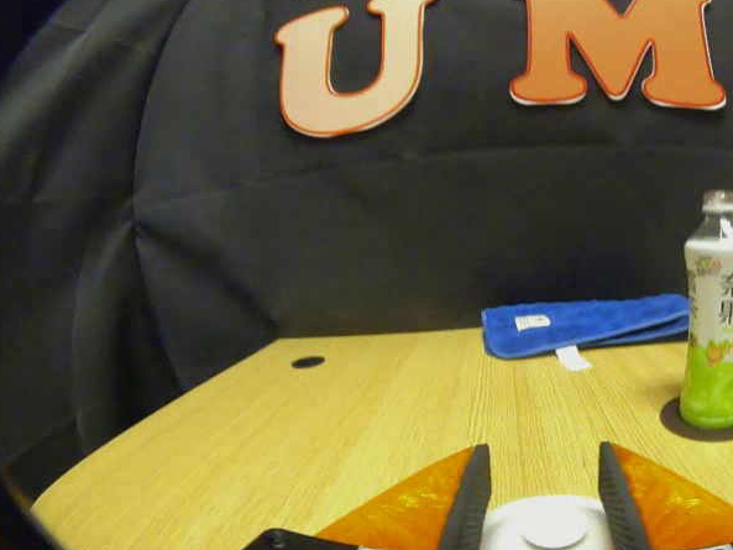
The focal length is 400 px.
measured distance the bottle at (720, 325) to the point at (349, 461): 337 mm
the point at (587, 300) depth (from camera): 552 mm
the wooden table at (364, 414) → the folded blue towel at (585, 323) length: 344 mm
